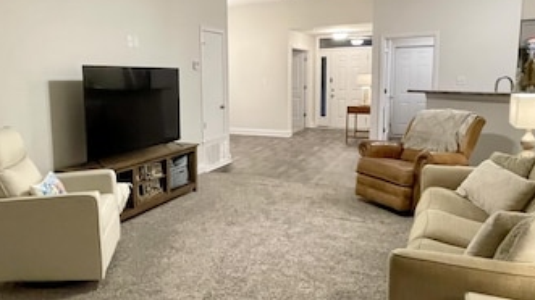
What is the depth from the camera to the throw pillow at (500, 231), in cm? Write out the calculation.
Edge pixels: (466, 254), (528, 215)
Actual size across the view ~ 30.4 cm
Size in pixels = sqrt((528 - 466)**2 + (254 - 215)**2) = 73 px
Focal length ~ 440 px
Depth = focal length * actual size / size in pixels = 440 * 30.4 / 73 = 183.2 cm
